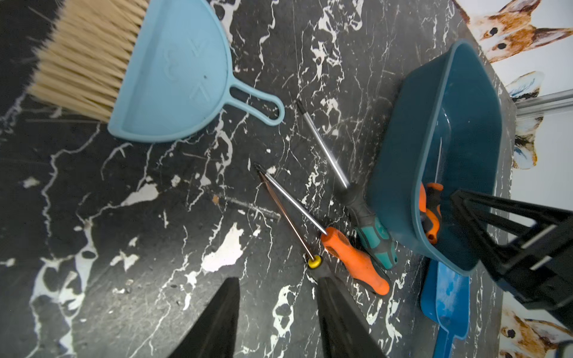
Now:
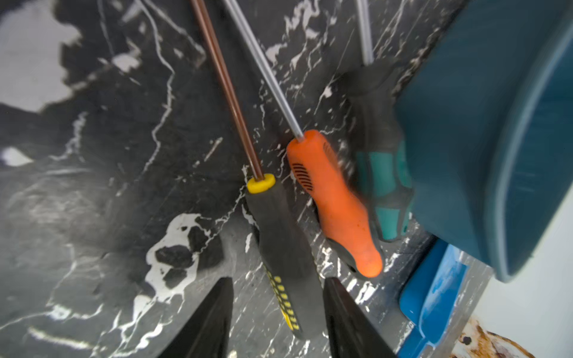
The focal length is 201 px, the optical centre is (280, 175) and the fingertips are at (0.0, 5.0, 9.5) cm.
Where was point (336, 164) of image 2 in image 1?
[346, 240]
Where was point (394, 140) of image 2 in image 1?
[371, 219]
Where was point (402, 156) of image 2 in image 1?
[378, 224]
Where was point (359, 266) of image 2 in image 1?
[376, 290]
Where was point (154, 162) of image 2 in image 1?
[270, 267]
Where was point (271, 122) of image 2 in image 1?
[310, 229]
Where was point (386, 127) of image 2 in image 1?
[365, 215]
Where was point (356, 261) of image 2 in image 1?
[373, 287]
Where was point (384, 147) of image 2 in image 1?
[367, 224]
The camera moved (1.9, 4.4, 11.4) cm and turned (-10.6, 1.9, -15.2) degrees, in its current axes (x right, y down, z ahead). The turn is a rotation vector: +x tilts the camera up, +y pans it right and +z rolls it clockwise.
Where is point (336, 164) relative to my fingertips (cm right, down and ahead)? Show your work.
In image 1: (346, 240)
Lens distortion: small, but non-square pixels can throw off triangulation
Depth ≈ 10.2 cm
Right of the camera = (x - centre x) * depth / focal length = (336 - 280) * 10.2 / 201 = 2.8 cm
Down from the camera = (y - centre y) * depth / focal length = (164 - 175) * 10.2 / 201 = -0.6 cm
Offset = (right, down, depth) - fingertips = (2.8, -0.6, 10.2) - (0.0, 5.0, 9.5) = (2.8, -5.6, 0.7) cm
Between the fingers? no
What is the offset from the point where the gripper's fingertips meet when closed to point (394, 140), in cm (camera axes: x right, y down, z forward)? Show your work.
In image 1: (371, 219)
Lens distortion: small, but non-square pixels can throw off triangulation
Depth ≈ 10.5 cm
Right of the camera = (x - centre x) * depth / focal length = (394 - 280) * 10.5 / 201 = 6.0 cm
Down from the camera = (y - centre y) * depth / focal length = (140 - 175) * 10.5 / 201 = -1.8 cm
Offset = (right, down, depth) - fingertips = (6.0, -1.8, 10.5) - (0.0, 5.0, 9.5) = (6.0, -6.8, 1.0) cm
Between the fingers? no
